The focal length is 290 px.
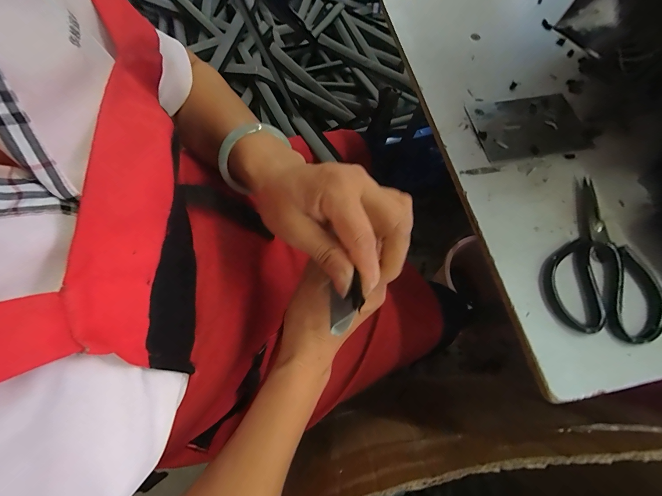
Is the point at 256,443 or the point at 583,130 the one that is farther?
the point at 583,130

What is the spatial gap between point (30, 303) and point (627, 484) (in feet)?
2.933

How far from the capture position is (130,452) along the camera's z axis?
0.159m

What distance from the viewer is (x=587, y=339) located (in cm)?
27.7

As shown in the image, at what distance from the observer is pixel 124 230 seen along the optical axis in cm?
17.3

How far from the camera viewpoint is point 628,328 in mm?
276

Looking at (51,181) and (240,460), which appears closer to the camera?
(51,181)

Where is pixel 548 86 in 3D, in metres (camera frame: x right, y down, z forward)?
(0.301, -0.223, 0.400)

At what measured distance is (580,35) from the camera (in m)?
0.260

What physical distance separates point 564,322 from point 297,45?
2.869 feet

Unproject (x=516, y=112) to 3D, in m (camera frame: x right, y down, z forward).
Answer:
(0.244, -0.178, 0.381)

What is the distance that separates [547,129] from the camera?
14.52 inches

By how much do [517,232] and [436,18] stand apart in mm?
373

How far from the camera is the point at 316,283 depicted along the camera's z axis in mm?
229

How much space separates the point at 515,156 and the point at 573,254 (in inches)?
5.19

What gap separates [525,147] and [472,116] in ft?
0.249

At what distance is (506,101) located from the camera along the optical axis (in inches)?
15.26

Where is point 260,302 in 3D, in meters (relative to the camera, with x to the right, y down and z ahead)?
(-0.075, 0.058, 0.308)

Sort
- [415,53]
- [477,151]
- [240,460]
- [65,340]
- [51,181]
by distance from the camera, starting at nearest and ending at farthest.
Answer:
[65,340] < [51,181] < [240,460] < [477,151] < [415,53]

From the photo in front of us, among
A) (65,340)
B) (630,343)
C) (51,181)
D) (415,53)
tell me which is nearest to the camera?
(65,340)

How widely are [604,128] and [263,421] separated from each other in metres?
0.508

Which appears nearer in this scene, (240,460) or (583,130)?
(240,460)

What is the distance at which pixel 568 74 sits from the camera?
41.1cm
